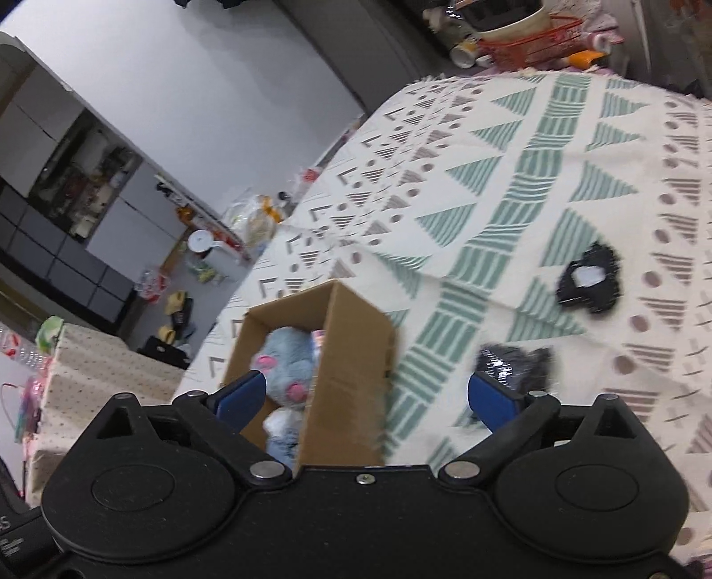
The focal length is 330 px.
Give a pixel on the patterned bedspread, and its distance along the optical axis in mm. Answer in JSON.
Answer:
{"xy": [511, 177], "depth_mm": 345}

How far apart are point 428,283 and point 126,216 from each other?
8.190 ft

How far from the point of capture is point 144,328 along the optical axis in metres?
2.109

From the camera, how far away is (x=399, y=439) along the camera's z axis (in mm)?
273

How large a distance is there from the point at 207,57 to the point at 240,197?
659 mm

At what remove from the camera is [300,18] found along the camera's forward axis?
1.124 metres

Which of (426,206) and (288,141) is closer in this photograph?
(426,206)

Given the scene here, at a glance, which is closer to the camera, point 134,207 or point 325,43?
point 325,43

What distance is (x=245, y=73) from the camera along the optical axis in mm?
1145

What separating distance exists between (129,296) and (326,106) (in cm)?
245.6

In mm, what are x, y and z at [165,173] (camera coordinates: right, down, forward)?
(-828, -498, 1130)

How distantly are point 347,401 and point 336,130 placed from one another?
1568 mm

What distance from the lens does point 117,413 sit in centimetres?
6.8

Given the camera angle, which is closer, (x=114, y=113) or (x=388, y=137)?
(x=388, y=137)

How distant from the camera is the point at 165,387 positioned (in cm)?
76.0

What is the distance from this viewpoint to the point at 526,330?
0.824 ft

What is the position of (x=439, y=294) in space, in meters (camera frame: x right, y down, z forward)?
(0.073, 0.001, 0.324)

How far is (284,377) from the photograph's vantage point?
30.6 centimetres
